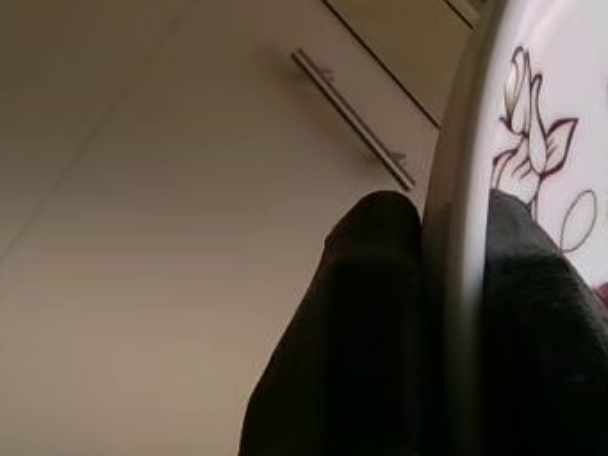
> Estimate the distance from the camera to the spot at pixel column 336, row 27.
Close to 58.1 cm.
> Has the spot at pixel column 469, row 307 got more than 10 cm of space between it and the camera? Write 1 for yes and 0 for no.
0
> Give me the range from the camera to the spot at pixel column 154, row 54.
Close to 68.3 cm.
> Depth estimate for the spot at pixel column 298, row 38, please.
The depth is 60.0 cm.
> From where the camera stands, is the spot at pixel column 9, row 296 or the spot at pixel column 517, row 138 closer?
It's the spot at pixel column 517, row 138.
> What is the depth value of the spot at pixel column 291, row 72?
Depth: 61.0 cm.
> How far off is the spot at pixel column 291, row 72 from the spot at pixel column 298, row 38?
I get 2.9 cm.
